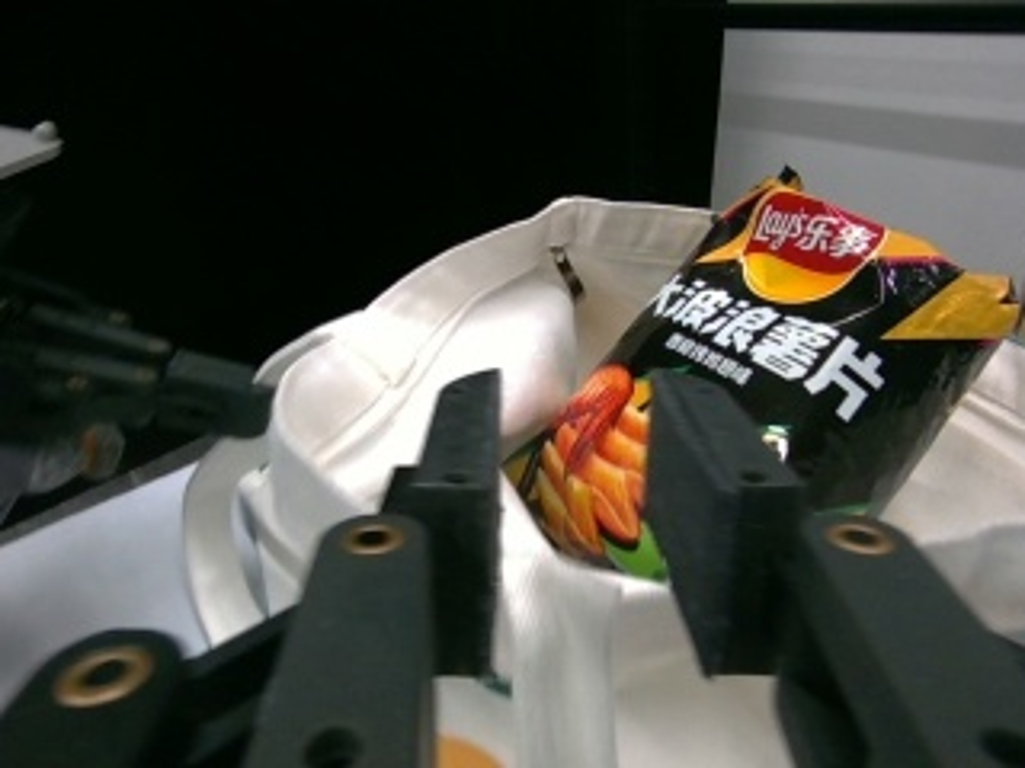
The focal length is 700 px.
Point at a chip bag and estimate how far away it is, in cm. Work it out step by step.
Pixel: (818, 312)
Opposite edges: (650, 300), (883, 500)
Apparent size = sqrt((883 - 650)^2 + (500 - 300)^2) = 307 px
Actual size: about 11.4 cm
Depth = focal length * actual size / apparent size = 700 * 11.4 / 307 = 26.0 cm
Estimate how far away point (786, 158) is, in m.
1.53
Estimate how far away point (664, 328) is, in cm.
27.0
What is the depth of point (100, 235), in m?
1.09
